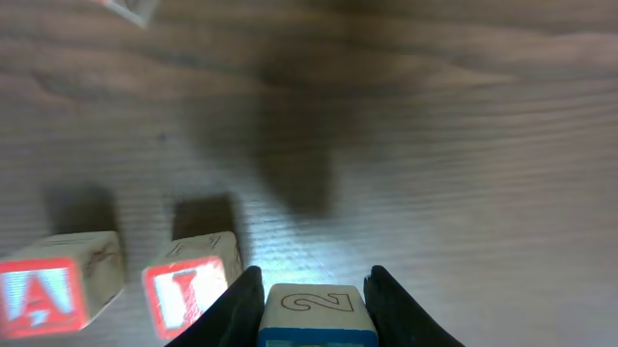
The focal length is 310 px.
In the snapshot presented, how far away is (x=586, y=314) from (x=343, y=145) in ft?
0.531

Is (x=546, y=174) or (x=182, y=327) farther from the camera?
(x=546, y=174)

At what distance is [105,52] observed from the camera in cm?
13.1

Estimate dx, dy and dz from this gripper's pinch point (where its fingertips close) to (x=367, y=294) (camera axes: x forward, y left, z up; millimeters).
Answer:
(-9, -16, 0)

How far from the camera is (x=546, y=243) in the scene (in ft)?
0.522

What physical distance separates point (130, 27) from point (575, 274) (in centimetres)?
24.5

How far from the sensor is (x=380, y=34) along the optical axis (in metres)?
0.139

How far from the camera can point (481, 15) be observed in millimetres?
141

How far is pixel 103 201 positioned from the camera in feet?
0.459

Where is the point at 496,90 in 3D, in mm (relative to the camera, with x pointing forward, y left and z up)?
(146, -87, 39)

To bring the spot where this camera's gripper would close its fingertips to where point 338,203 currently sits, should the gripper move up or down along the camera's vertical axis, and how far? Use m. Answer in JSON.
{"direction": "up", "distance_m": 0.020}

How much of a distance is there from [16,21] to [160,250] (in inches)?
4.38

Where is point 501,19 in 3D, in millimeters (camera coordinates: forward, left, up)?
(142, -87, 70)

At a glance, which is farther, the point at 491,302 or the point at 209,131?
the point at 491,302

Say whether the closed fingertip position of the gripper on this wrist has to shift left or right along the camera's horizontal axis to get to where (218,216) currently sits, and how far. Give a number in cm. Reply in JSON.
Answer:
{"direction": "left", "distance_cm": 4.2}

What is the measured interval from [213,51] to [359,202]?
0.094 meters

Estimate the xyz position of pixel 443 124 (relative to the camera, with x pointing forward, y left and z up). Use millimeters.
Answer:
(146, -62, 23)

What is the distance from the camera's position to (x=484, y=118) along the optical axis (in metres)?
0.147

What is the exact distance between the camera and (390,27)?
0.454 feet

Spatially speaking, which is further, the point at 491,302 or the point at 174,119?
the point at 491,302

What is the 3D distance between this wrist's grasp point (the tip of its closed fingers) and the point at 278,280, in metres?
0.061

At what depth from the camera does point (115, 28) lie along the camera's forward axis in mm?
130

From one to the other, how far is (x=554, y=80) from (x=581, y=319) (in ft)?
0.420

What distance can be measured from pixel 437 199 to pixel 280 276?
85mm

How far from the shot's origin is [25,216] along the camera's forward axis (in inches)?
5.45
